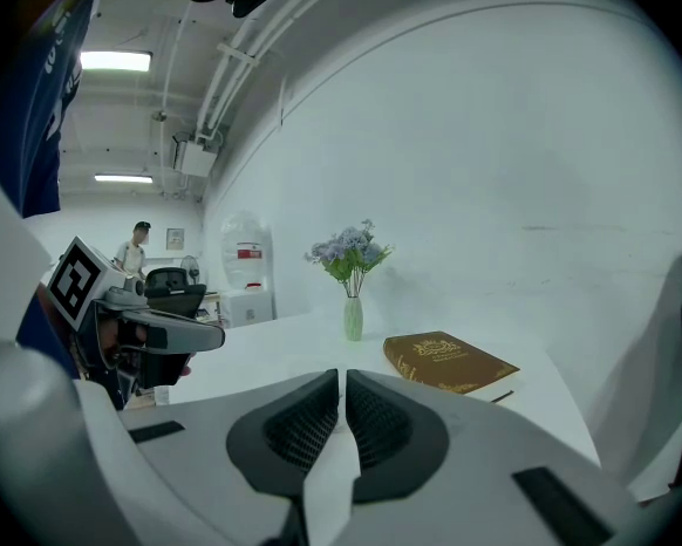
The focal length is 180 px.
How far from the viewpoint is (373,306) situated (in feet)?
2.12

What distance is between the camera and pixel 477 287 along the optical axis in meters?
0.42

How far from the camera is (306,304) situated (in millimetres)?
928

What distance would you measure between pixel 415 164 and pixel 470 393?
0.64 meters

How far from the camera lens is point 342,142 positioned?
2.433 ft

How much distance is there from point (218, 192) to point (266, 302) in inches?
112.70

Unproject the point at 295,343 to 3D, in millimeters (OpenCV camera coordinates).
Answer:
(-132, 207, 485)

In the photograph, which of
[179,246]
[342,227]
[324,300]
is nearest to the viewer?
[342,227]

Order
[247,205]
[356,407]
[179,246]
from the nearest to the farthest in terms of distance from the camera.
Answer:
[356,407] → [247,205] → [179,246]

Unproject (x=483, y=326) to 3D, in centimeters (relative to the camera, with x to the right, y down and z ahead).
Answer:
(39.7, 14.4, 40.0)

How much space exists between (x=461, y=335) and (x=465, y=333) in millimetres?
16

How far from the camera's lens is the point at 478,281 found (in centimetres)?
41.5

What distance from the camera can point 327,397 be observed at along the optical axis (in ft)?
0.29

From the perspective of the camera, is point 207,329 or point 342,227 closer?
point 207,329

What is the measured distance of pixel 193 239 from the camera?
166.00 inches

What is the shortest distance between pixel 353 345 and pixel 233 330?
442mm

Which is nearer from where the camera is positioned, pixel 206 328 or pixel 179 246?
pixel 206 328

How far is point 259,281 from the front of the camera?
118.9cm

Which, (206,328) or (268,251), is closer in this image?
(206,328)

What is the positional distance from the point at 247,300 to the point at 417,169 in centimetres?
114.7

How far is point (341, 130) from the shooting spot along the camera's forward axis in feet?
2.45

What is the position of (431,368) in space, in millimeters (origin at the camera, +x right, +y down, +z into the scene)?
(149, 155, 247)

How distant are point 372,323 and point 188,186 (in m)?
5.61
